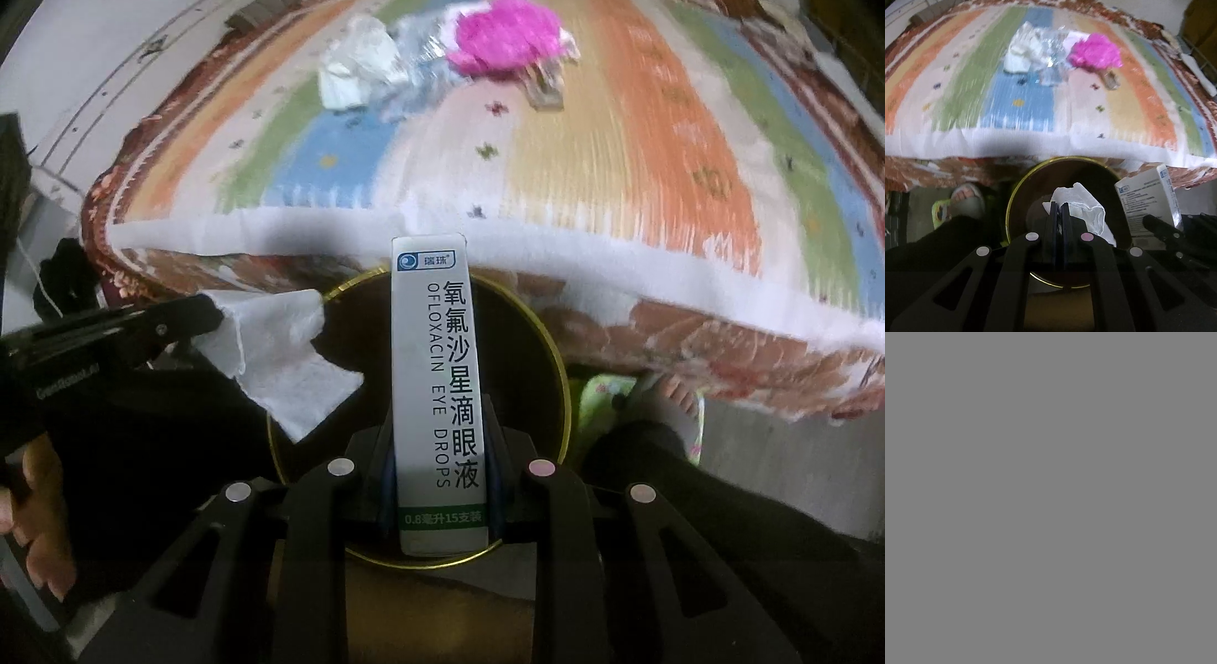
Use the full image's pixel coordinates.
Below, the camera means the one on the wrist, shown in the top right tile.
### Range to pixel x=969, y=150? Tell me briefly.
Pixel x=969, y=150 has a depth from the camera of 0.234 m.

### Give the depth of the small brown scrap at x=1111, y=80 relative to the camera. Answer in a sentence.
Seen from the camera, the small brown scrap at x=1111, y=80 lies at a depth of 0.280 m.

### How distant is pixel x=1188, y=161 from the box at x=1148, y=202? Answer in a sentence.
The direct distance between the box at x=1148, y=202 and pixel x=1188, y=161 works out to 0.341 m.

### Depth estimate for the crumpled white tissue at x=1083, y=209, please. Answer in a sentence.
The crumpled white tissue at x=1083, y=209 sits 0.140 m from the camera.

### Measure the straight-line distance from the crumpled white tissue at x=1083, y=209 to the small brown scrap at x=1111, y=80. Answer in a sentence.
Between the crumpled white tissue at x=1083, y=209 and the small brown scrap at x=1111, y=80, the distance is 0.280 m.

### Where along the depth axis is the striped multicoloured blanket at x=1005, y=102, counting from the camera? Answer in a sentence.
The striped multicoloured blanket at x=1005, y=102 has a depth from the camera of 0.242 m.

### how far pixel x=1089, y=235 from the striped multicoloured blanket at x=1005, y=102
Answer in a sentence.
The direct distance between pixel x=1089, y=235 and the striped multicoloured blanket at x=1005, y=102 works out to 0.239 m.

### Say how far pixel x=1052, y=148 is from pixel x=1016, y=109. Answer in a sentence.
The actual distance between pixel x=1052, y=148 and pixel x=1016, y=109 is close to 0.088 m.

